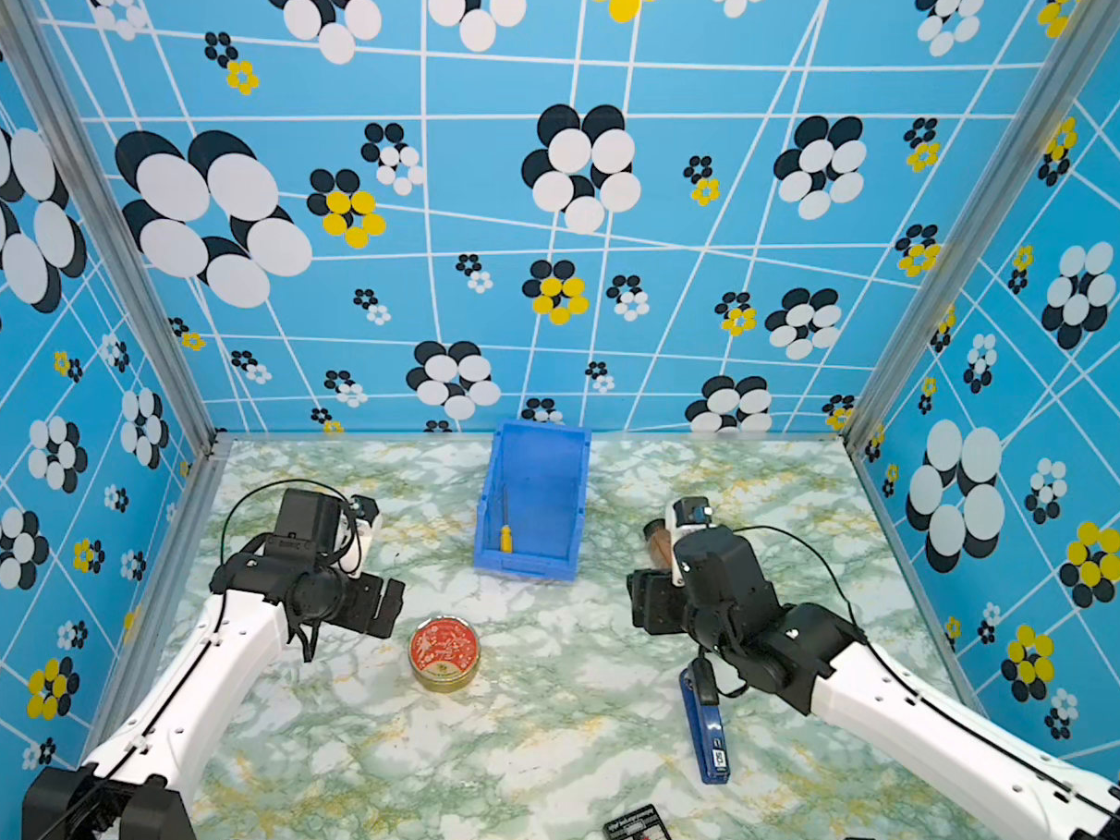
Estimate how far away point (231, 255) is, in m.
1.002
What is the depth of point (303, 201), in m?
0.941
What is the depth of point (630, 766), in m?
0.866
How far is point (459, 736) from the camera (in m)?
0.890
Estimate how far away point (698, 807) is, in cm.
83.0
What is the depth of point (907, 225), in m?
0.954
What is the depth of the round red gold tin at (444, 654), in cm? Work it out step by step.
Real span ≈ 10.2 cm
Endpoints: (417, 680), (470, 627)
Apparent span = √((470 - 417)² + (680 - 627)²) = 75 px
Focal length ≈ 680 px
Depth = focal length · real span / apparent span = 680 · 10.2 / 75 = 92.5 cm
